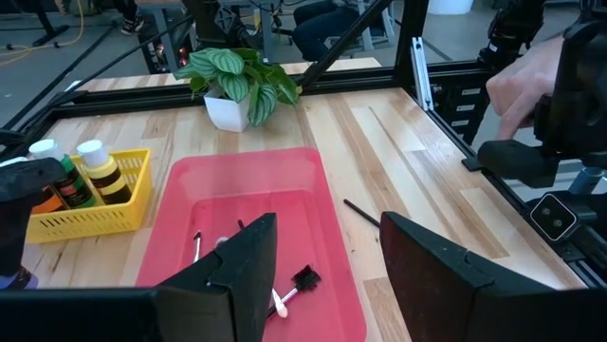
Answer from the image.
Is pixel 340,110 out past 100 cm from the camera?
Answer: No
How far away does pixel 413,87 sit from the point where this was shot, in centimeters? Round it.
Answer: ~68 cm
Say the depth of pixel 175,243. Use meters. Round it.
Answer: ~0.35 m
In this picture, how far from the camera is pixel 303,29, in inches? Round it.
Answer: ~83 in
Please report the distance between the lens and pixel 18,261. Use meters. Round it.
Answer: ~0.27 m
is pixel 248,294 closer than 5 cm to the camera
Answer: No
